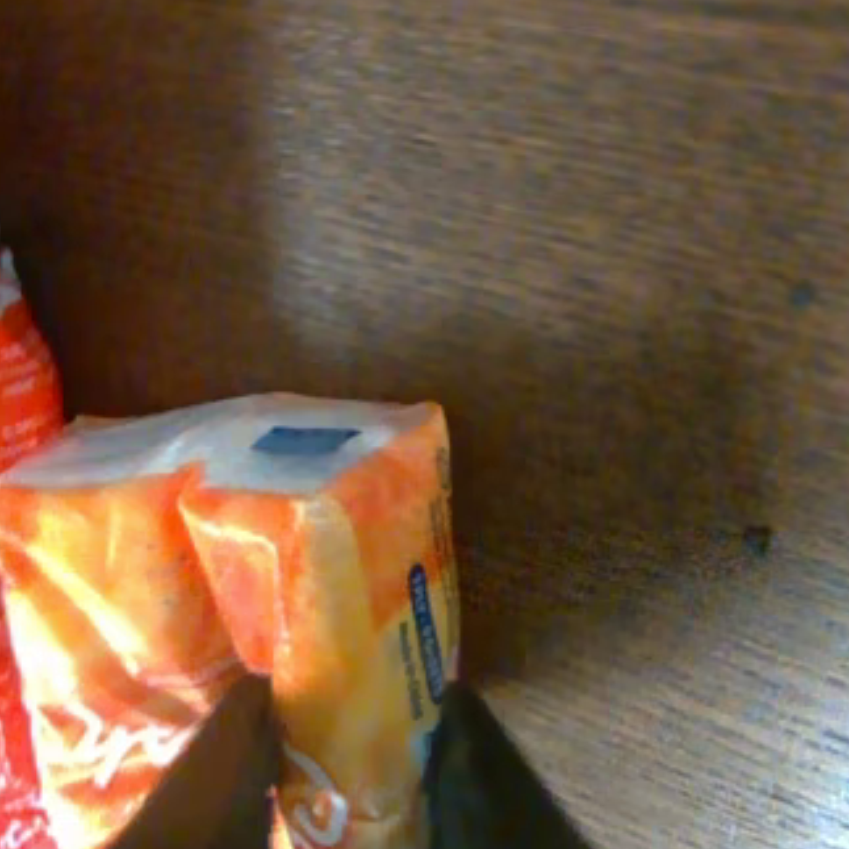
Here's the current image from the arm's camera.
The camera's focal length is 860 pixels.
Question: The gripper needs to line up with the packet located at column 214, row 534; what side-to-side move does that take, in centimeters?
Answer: Maybe 1.2 cm to the left.

